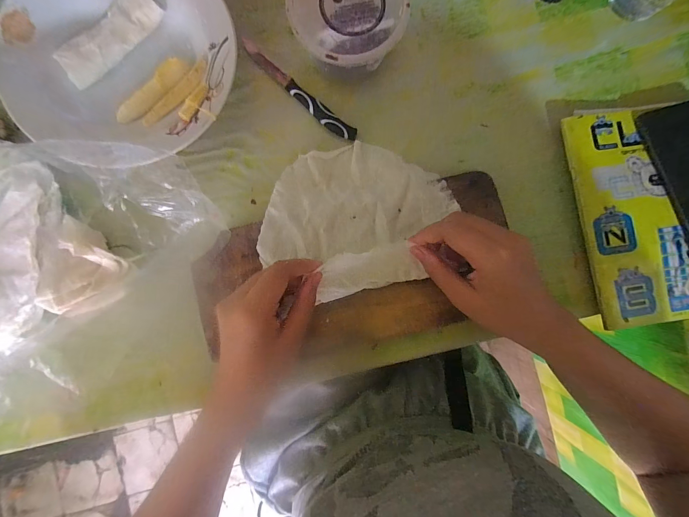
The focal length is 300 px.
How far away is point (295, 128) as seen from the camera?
0.996 feet

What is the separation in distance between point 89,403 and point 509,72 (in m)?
0.535

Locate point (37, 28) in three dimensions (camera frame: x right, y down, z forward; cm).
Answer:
(-28.6, -21.4, 27.5)

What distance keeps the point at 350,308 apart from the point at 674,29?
45.2 centimetres

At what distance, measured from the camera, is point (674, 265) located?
0.281 meters

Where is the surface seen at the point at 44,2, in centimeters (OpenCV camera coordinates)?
(-27.7, -23.6, 27.3)

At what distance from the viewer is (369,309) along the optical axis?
28.0cm

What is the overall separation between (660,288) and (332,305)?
0.311 meters

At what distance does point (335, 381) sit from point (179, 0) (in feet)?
1.481

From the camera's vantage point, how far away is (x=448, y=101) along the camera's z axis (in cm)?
30.8

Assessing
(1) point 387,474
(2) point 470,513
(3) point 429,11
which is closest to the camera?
(2) point 470,513

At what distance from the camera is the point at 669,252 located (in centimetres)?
28.1

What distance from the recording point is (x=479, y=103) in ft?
1.016

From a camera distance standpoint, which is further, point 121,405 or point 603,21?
point 603,21

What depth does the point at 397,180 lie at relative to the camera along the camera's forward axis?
289 mm

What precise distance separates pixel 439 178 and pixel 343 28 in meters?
0.156

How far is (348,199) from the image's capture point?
0.282m

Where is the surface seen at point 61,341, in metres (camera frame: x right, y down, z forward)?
(-0.268, 0.078, 0.280)

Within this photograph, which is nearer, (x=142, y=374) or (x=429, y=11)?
(x=142, y=374)

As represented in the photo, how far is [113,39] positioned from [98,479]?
1400 millimetres

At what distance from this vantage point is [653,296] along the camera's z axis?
281 mm

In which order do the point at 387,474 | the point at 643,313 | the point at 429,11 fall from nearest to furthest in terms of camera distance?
the point at 387,474, the point at 643,313, the point at 429,11
